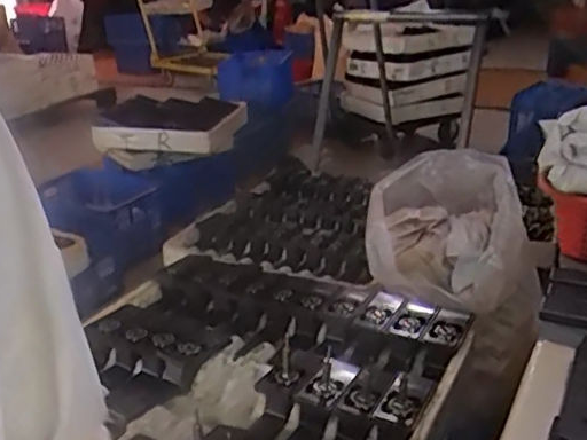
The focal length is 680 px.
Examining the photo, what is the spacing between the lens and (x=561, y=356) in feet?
2.033

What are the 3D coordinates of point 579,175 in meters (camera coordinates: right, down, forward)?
(0.304, -0.047, 0.735)

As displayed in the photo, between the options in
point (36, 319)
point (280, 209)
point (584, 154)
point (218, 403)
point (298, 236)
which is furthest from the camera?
point (280, 209)

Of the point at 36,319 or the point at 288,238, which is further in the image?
the point at 288,238

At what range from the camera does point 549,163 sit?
747 millimetres

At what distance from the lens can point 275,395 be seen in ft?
2.636

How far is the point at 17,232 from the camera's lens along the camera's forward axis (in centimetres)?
30.3

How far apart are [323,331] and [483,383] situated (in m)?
0.435

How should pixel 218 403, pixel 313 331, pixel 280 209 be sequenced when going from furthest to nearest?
pixel 280 209 > pixel 313 331 > pixel 218 403

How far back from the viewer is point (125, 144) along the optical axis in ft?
9.177

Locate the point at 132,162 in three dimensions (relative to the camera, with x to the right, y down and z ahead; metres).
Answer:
(-0.671, -0.241, 2.785)

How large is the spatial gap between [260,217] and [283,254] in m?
0.270

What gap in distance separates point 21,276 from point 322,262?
1.159 metres

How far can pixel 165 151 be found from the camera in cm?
274.7

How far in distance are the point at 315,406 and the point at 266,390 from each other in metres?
0.069

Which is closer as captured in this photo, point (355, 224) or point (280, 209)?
point (355, 224)

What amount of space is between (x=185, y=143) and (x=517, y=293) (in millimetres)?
1752

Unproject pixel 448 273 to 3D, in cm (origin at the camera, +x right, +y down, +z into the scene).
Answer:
(27.3, 9.4, 120.5)

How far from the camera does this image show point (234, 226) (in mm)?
1601

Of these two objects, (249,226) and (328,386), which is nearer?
(328,386)

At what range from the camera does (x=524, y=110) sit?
2.538m

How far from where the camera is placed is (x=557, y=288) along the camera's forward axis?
0.739 m
